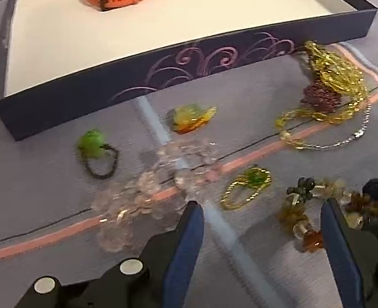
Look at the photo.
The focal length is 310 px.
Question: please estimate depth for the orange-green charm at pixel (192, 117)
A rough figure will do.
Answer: ~17 centimetres

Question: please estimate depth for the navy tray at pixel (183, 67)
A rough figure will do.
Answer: ~18 centimetres

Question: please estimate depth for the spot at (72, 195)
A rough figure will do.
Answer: ~15 centimetres

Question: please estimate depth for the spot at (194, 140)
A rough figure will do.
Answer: ~17 centimetres

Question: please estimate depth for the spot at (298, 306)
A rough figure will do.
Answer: ~11 centimetres

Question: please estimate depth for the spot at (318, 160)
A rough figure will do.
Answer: ~16 centimetres

